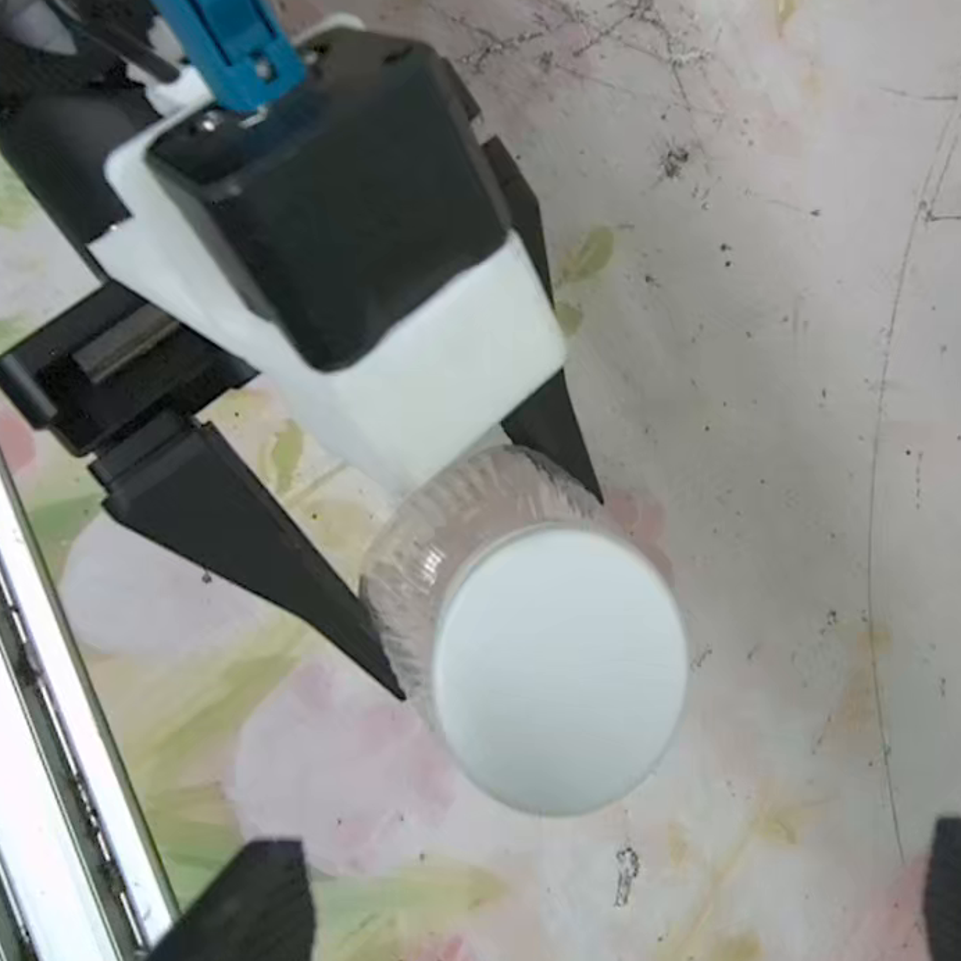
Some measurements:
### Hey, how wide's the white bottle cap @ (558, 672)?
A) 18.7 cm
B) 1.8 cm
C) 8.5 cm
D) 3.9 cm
D

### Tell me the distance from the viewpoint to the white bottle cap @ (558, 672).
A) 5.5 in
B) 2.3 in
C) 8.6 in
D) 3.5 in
A

